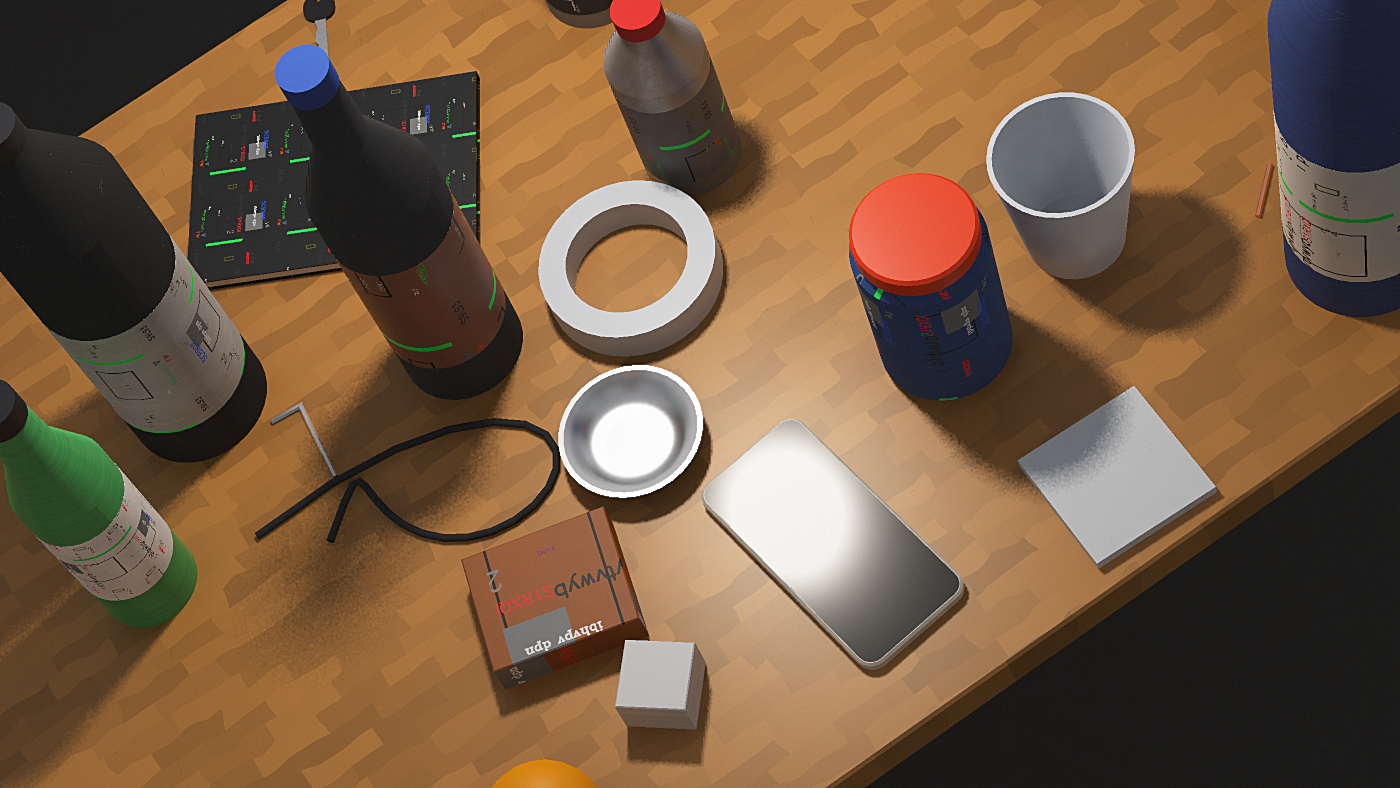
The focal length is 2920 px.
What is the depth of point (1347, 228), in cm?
158.1
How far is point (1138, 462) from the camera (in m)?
1.642
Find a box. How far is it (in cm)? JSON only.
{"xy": [554, 598], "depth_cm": 165.8}
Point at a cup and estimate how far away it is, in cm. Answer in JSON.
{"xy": [1063, 176], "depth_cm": 172.3}
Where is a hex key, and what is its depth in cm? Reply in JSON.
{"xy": [312, 432], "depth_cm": 177.3}
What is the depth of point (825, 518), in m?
1.666
